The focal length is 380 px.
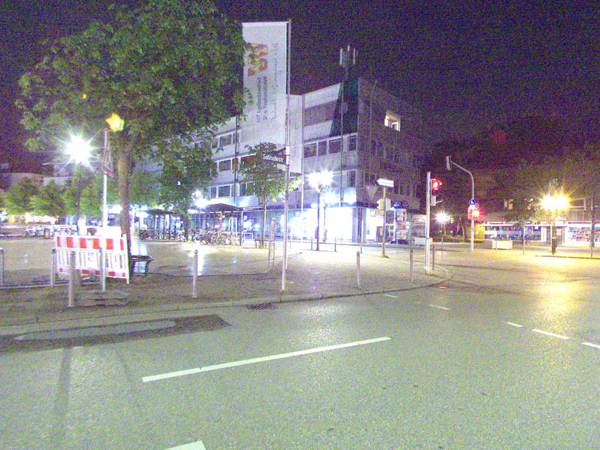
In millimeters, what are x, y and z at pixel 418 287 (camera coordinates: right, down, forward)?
(3020, 1537, 9528)

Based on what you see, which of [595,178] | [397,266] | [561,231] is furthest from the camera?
[561,231]

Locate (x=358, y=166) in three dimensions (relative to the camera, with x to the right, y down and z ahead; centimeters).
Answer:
(604, -577, 3881)

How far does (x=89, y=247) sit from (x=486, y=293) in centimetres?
936

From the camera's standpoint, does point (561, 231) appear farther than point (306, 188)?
Yes

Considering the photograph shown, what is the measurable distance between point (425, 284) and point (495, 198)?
4007 cm

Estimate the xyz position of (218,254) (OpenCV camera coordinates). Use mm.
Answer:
(-3482, 1240, 16549)

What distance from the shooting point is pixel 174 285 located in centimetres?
847

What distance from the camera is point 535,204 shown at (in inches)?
1159

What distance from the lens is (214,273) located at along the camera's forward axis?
35.4ft

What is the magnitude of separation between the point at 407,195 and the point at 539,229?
1947 cm

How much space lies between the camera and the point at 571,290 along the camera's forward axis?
367 inches

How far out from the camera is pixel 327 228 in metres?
44.9

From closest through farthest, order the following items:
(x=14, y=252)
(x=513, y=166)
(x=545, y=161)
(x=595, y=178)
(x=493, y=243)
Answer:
1. (x=14, y=252)
2. (x=493, y=243)
3. (x=595, y=178)
4. (x=545, y=161)
5. (x=513, y=166)

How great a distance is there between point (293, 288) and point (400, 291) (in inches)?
97.7

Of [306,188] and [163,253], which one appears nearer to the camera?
[163,253]

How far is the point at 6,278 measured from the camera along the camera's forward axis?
902 cm

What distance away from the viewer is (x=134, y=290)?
7.97 meters

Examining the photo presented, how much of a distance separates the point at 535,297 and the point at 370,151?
35.4 meters

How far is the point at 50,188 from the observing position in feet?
206

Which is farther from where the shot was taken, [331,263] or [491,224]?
[491,224]

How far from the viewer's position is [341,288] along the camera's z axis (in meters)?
9.04

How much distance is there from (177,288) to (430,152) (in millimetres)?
69091
